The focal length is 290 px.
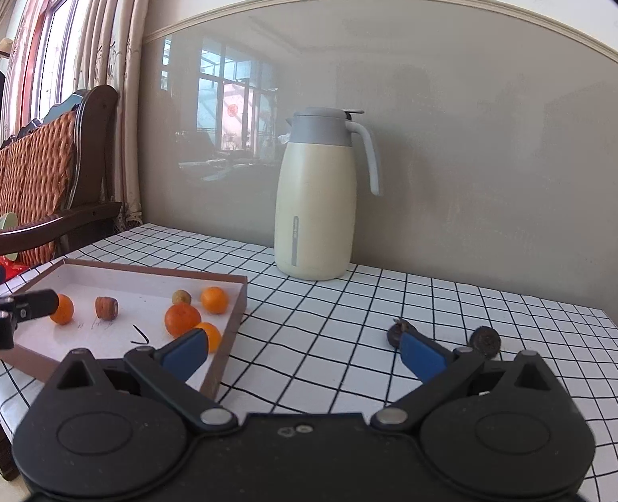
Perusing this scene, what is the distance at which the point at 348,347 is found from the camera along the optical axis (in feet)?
1.084

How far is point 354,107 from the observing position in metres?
0.509

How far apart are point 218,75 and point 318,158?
0.382 metres

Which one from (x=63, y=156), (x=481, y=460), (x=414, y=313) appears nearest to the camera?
(x=481, y=460)

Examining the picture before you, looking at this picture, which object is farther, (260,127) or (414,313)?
(260,127)

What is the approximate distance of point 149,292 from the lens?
386 mm

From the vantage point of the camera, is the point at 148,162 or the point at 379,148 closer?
the point at 379,148

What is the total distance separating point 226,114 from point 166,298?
17.11 inches

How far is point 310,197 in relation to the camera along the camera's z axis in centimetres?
44.2

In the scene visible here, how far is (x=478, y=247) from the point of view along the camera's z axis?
0.499 metres

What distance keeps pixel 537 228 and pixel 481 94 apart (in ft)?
0.881

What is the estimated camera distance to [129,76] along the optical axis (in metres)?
0.604

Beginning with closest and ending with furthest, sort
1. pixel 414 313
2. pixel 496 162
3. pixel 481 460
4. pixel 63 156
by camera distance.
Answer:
pixel 481 460 < pixel 414 313 < pixel 496 162 < pixel 63 156

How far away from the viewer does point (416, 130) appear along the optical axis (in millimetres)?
483

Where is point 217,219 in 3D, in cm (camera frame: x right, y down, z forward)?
(-21.7, -7.7, 68.8)

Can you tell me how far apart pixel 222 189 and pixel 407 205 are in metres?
0.410

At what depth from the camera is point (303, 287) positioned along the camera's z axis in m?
0.466

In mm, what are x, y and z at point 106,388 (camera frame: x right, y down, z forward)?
(-51, 34, 56)

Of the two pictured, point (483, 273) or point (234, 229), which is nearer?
point (483, 273)

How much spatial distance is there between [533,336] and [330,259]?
0.352 meters

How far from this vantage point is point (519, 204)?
447 millimetres

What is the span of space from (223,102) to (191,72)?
143mm

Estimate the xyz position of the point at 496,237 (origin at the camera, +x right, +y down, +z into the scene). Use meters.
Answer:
(0.353, -0.028, 0.481)
